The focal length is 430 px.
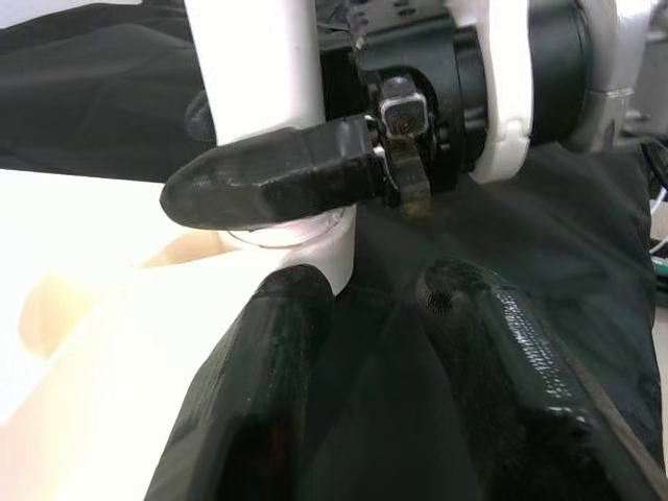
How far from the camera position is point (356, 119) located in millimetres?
105

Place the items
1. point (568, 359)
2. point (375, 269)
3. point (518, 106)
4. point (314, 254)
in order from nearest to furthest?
point (568, 359) → point (518, 106) → point (314, 254) → point (375, 269)

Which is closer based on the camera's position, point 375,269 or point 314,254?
point 314,254

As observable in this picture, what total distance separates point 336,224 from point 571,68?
0.081 meters

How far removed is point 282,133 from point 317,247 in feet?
0.149

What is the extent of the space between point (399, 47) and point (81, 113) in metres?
0.296

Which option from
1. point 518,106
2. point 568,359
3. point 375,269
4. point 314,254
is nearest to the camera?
point 568,359

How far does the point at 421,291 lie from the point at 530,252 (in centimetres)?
12.7

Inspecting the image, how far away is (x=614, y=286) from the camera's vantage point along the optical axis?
0.190m

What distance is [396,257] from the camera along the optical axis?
0.203 meters

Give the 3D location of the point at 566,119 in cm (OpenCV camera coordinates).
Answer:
(6.4, -3.6, 11.7)

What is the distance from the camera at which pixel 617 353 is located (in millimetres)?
166

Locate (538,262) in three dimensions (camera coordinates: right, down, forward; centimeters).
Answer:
(9.5, 0.6, 20.0)

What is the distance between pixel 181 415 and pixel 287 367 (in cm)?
1.7

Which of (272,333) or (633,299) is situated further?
(633,299)

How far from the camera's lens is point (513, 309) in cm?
6.8

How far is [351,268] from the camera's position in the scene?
0.578ft

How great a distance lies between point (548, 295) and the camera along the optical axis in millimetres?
187

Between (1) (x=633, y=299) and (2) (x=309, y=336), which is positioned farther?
(1) (x=633, y=299)

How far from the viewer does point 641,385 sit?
0.158 meters

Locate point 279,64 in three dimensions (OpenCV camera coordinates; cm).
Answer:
(-1.6, -5.0, 11.4)

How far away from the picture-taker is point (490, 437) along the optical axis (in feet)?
0.207

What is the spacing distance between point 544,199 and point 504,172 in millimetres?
130
